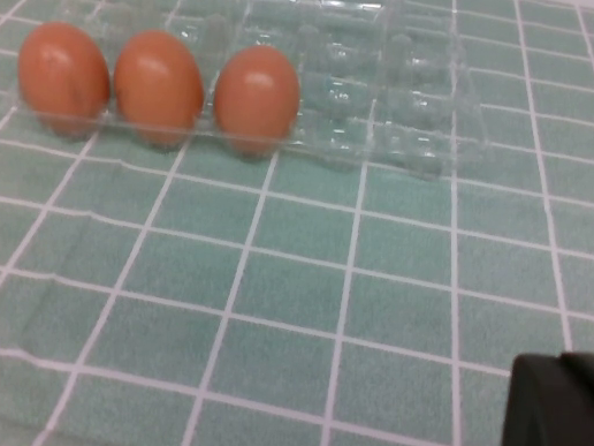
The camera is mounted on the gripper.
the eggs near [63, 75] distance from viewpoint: 31.8 centimetres
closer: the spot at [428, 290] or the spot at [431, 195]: The spot at [428, 290]
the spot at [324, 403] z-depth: 26.5 centimetres
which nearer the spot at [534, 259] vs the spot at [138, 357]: The spot at [138, 357]
